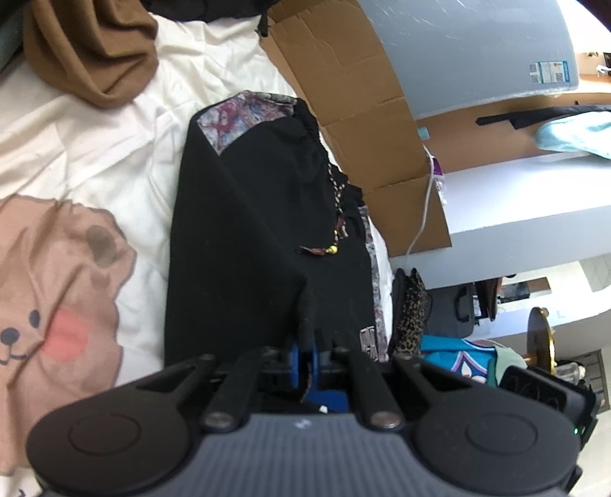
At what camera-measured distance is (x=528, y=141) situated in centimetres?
60.2

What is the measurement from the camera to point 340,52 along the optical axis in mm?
477

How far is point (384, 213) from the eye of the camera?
0.729 metres

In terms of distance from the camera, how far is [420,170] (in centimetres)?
60.4

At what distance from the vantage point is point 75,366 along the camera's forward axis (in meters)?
0.127

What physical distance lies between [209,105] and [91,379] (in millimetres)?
276

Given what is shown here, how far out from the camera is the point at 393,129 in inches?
21.98

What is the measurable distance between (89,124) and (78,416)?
203mm

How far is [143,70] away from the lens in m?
0.177

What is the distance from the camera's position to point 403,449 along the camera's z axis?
0.049m

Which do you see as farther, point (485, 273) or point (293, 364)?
point (485, 273)

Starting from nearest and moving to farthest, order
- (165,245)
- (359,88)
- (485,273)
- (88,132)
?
(88,132)
(165,245)
(359,88)
(485,273)

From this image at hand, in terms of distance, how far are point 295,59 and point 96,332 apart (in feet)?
2.077

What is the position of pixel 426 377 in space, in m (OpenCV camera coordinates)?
(0.040, 0.035, 0.081)

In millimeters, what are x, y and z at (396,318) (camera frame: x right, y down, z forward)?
(236, 121, 679)

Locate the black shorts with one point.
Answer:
(244, 229)

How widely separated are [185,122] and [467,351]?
922 millimetres

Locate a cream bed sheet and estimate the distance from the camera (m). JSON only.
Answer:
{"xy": [96, 145], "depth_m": 0.156}

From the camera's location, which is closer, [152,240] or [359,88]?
[152,240]
